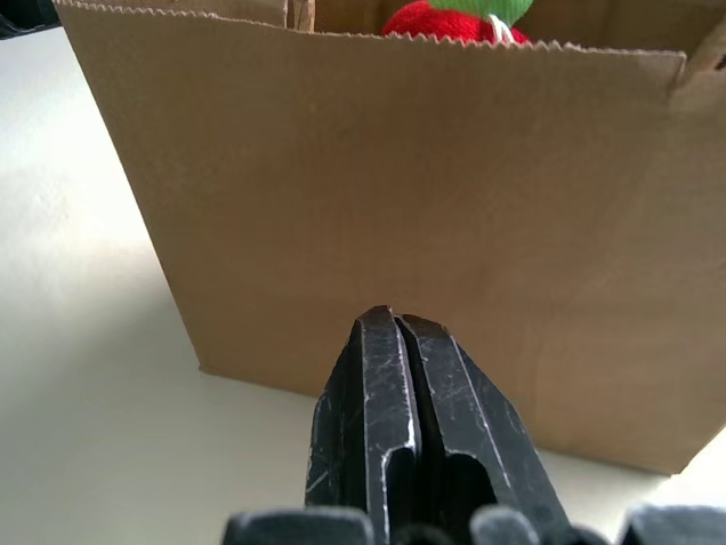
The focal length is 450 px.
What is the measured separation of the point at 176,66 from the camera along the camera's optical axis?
94 mm

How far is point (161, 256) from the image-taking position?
0.136m

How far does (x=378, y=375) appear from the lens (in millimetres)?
66

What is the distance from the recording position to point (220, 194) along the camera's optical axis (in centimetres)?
11.3

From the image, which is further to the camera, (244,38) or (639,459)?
(639,459)

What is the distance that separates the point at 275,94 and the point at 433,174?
3.7cm

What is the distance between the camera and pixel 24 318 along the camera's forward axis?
0.670 feet

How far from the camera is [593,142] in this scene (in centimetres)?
8.2

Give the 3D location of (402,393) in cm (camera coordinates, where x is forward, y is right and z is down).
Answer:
(6.4, 0.6, 1.7)

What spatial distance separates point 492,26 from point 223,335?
0.454ft

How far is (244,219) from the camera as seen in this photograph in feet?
0.382

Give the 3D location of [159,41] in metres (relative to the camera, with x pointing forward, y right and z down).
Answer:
(0.090, -0.041, -0.047)

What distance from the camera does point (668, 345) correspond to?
4.31 inches

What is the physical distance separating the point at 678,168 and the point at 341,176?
6.8cm

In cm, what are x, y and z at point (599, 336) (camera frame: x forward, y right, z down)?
(11.3, 6.0, 1.6)

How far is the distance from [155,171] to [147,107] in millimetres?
17

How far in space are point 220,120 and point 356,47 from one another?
1.41 inches

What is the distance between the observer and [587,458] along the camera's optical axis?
0.511 ft

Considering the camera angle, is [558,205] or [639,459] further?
[639,459]

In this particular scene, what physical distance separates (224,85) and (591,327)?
10.2 centimetres
